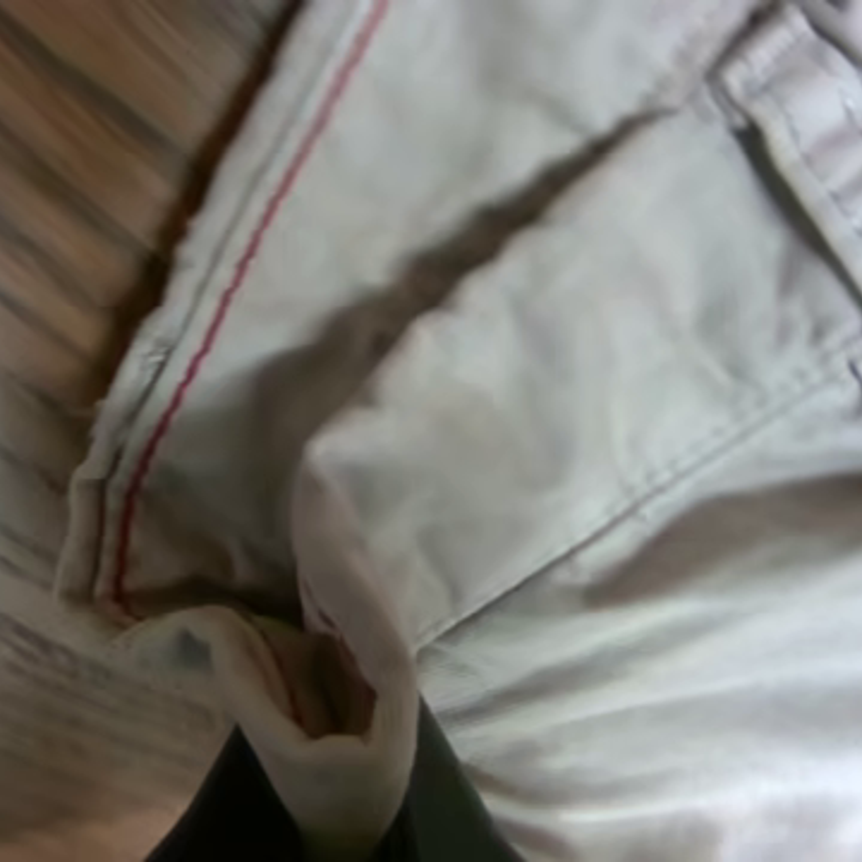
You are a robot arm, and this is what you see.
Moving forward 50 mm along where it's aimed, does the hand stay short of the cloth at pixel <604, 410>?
No
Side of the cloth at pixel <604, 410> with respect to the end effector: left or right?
Right
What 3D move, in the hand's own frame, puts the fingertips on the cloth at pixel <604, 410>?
36 mm right, 29 mm up, 24 mm forward
